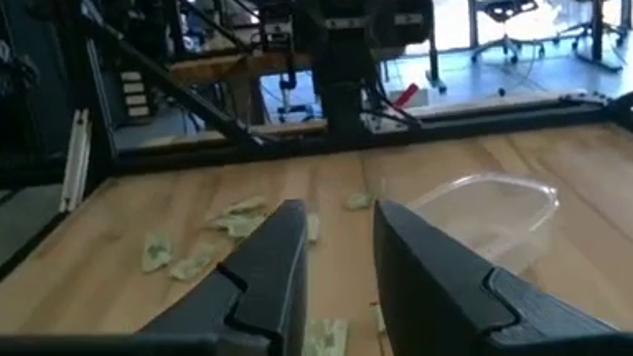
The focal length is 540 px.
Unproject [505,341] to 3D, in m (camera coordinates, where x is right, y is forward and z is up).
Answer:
(0.020, 0.060, -0.018)

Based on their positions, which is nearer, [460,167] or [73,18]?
[460,167]

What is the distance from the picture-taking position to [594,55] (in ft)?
14.130

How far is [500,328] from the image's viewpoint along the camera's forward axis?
0.063 m

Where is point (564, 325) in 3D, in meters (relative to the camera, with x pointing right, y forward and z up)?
(0.028, 0.063, -0.017)

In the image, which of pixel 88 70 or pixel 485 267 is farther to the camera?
pixel 88 70

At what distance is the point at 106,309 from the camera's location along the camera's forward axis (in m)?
0.460

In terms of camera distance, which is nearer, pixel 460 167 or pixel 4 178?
pixel 460 167

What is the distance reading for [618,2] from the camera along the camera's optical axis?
14.089 ft

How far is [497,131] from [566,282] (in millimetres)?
372

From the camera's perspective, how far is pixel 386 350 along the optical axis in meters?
0.376

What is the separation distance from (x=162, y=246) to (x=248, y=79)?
54.50 inches

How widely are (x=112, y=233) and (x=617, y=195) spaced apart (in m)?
0.534

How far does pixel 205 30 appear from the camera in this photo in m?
2.284

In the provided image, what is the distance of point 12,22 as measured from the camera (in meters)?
2.677

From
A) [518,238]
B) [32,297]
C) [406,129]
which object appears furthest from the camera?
[406,129]

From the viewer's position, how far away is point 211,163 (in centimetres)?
78.4

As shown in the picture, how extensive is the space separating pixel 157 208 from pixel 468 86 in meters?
3.736

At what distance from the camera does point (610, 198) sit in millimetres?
536

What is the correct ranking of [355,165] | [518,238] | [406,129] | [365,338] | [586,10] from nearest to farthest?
1. [365,338]
2. [518,238]
3. [355,165]
4. [406,129]
5. [586,10]

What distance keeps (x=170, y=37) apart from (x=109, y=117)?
152.0cm

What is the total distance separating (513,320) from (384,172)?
0.616 meters

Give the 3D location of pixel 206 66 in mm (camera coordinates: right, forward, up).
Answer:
(-375, 1803, 382)
